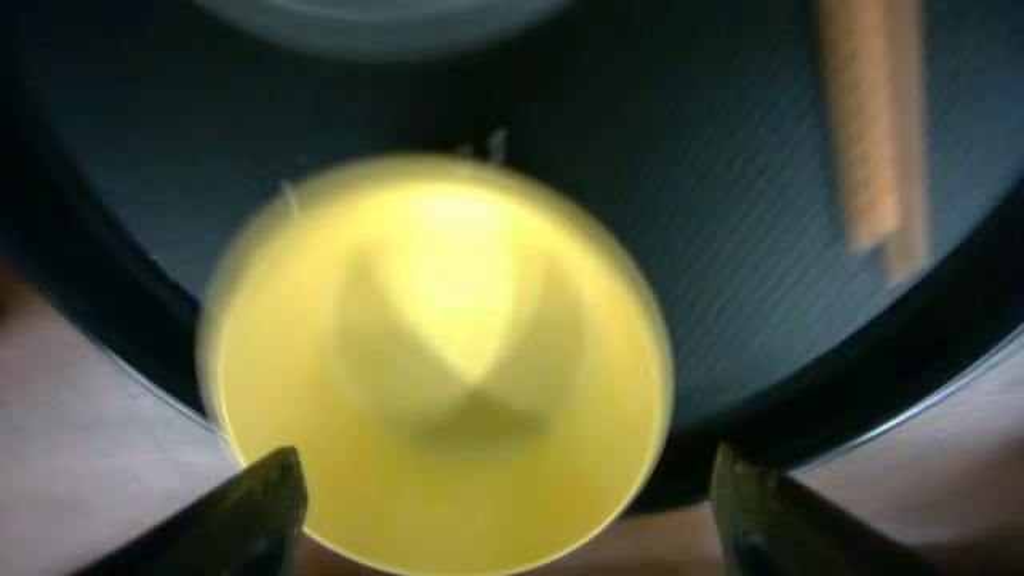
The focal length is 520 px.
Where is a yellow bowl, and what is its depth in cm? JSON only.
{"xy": [432, 352], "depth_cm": 18.0}
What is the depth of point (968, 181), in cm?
15.1
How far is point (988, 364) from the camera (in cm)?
15.1
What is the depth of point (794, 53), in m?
0.144
